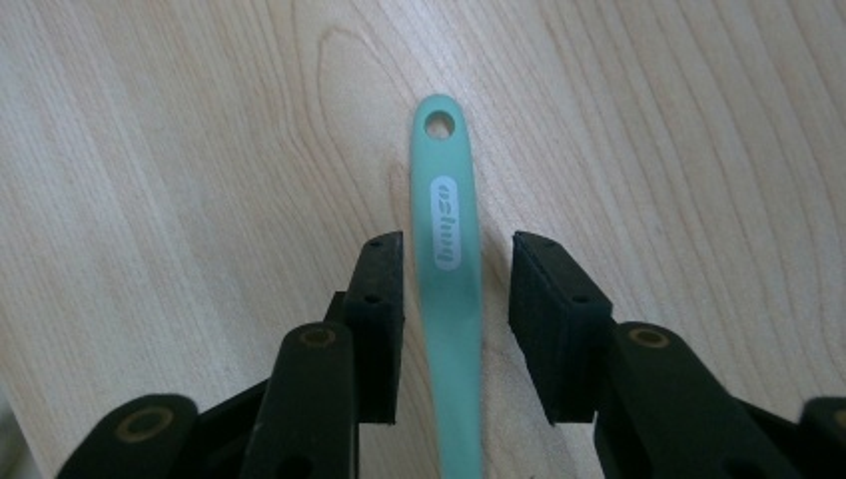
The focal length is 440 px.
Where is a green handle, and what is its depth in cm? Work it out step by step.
Position in the image: (447, 290)
Endpoints: (419, 289), (482, 284)
Apparent size = sqrt((482 - 419)^2 + (289 - 284)^2) = 63 px
Actual size: about 1.8 cm
Distance from the camera = focal length * actual size / apparent size = 440 * 1.8 / 63 = 12.6 cm
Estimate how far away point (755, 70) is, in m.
0.121
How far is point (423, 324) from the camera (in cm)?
12.1
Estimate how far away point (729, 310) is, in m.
0.122
